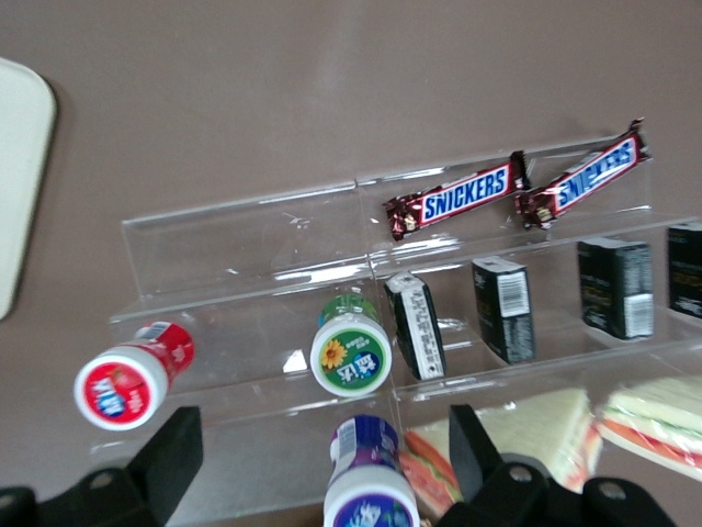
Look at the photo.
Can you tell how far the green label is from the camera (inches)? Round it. Its depth is about 11 inches.
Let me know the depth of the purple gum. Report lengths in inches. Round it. Around 9 inches.
